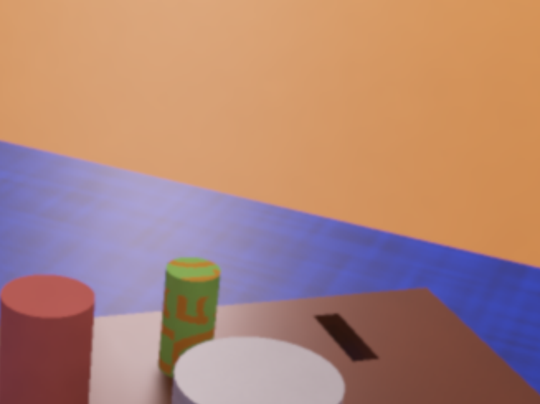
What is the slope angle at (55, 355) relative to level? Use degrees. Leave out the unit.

90

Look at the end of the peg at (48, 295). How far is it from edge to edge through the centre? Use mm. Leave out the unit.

17

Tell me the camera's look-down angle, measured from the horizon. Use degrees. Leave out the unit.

23

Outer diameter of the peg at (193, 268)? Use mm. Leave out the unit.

11

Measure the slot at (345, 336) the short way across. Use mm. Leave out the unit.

7

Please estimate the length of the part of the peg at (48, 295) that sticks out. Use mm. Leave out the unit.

30

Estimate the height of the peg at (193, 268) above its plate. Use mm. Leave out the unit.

23

